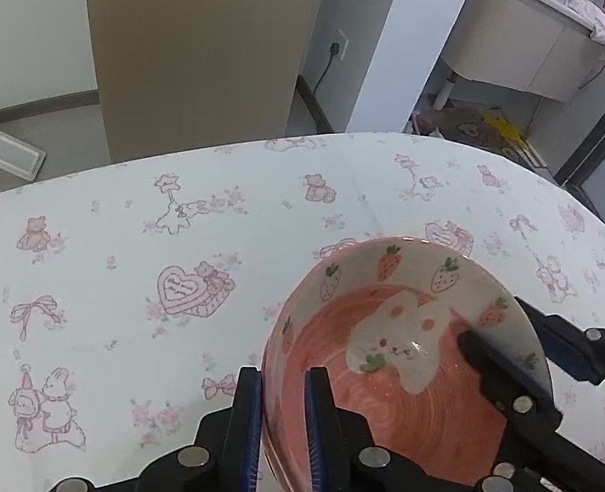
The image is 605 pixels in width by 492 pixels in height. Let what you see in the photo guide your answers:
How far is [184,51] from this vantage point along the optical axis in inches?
32.69

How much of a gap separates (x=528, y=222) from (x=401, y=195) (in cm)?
14.1

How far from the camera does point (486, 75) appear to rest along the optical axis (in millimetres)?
1245

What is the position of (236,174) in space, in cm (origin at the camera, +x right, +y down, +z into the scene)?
(-4.9, -5.4, 29.2)

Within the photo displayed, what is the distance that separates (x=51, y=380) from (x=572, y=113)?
7.079 feet

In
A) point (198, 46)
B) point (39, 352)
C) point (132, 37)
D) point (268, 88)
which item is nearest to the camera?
point (39, 352)

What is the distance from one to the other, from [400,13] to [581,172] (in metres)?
1.342

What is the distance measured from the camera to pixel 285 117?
43.94 inches

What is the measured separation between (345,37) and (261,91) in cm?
44.1

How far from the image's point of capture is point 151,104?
925mm

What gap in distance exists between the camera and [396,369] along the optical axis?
6.98 inches

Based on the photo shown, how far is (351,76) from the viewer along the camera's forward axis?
123.5 centimetres

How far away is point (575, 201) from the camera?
393 mm

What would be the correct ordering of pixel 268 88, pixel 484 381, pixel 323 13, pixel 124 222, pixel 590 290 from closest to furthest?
1. pixel 484 381
2. pixel 124 222
3. pixel 590 290
4. pixel 268 88
5. pixel 323 13

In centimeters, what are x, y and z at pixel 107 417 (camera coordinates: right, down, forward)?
(-10.2, 8.9, 17.7)

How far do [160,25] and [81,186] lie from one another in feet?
2.248

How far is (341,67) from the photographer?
1.279m

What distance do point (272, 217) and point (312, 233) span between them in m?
0.030

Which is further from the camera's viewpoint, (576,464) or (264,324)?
(264,324)

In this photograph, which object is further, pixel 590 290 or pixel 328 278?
pixel 590 290

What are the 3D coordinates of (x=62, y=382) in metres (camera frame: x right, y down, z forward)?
(-0.131, 0.073, 0.181)

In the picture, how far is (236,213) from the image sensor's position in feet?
0.889
